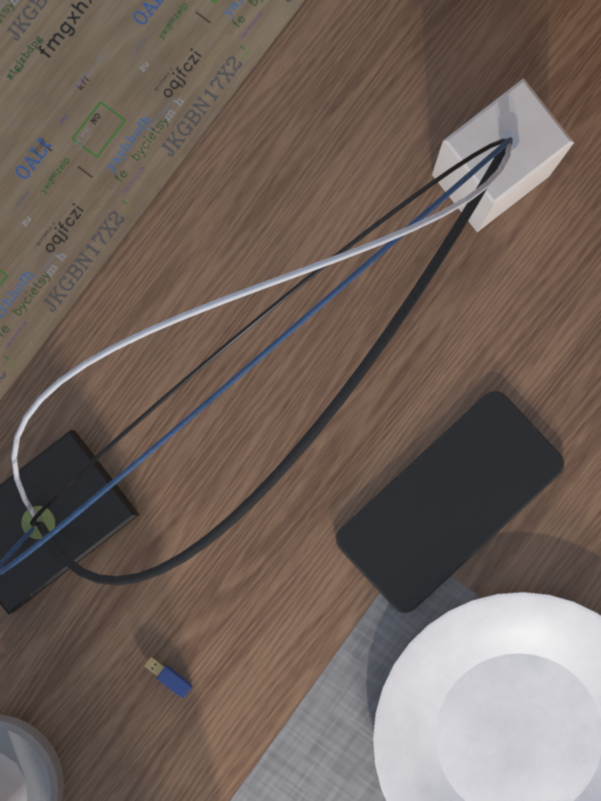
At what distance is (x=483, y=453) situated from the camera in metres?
1.308

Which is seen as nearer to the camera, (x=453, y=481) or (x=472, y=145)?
(x=472, y=145)

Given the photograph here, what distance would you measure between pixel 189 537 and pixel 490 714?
244 millimetres

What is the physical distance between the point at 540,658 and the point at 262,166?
0.398 m

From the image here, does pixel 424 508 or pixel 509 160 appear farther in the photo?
pixel 424 508

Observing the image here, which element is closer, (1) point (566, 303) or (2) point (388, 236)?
(2) point (388, 236)

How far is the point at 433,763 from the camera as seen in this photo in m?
1.303

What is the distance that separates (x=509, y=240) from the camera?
1.321m

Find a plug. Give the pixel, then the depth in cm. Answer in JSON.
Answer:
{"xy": [169, 677], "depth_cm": 130.3}

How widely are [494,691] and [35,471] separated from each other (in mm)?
355

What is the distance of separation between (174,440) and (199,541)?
0.263 metres

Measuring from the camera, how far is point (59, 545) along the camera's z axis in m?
1.293

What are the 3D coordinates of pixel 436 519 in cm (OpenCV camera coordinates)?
(9.5, 8.4, 130.7)

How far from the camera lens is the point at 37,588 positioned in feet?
4.240

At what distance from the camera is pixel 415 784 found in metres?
1.295

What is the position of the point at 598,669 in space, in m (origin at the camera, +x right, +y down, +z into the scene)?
(0.207, 0.187, 1.299)

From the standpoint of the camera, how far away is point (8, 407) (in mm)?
1324

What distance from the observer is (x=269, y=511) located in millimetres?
1318
